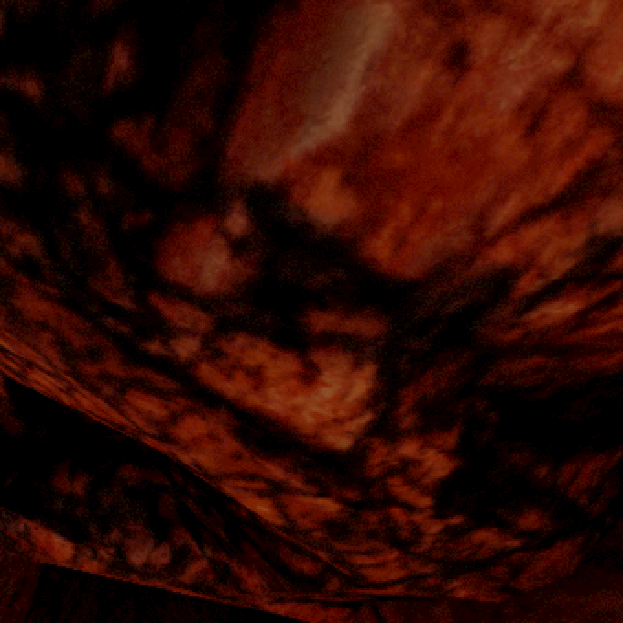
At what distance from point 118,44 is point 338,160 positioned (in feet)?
3.09

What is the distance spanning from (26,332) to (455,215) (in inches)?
90.4

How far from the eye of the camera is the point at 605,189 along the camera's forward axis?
2.63 meters

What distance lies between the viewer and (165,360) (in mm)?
3134

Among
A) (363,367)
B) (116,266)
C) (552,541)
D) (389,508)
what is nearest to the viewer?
(116,266)

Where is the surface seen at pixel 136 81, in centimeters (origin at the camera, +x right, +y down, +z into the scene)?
(-70, -88, 238)

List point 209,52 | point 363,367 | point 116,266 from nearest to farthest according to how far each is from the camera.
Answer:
point 209,52 → point 116,266 → point 363,367

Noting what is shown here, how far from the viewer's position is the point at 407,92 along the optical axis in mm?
2408

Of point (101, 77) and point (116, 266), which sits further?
point (116, 266)

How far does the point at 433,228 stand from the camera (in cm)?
265

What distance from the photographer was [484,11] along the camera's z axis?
232 cm

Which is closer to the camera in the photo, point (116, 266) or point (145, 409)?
point (116, 266)

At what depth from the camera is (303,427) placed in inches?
132

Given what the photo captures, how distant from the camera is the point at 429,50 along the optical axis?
235 cm

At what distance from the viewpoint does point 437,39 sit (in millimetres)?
2342

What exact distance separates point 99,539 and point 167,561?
81 centimetres

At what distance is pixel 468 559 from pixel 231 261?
122 inches

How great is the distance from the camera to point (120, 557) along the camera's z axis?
5939 mm

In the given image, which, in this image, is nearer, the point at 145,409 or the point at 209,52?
the point at 209,52

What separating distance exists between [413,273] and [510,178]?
1.63 feet

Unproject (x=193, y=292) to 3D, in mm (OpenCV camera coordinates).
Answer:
(-575, -82, 2798)

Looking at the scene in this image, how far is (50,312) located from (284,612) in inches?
187

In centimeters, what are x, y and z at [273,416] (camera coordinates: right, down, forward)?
(-22, 61, 332)
